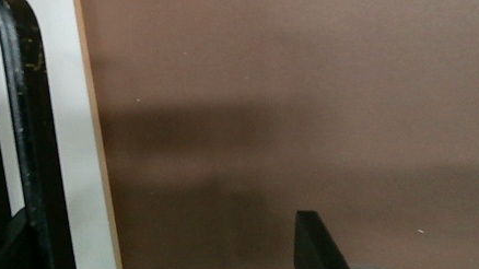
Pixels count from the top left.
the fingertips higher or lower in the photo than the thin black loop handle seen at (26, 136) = lower
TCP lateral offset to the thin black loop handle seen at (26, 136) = left by 0.042 m
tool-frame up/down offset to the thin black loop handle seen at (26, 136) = up by 0.046 m
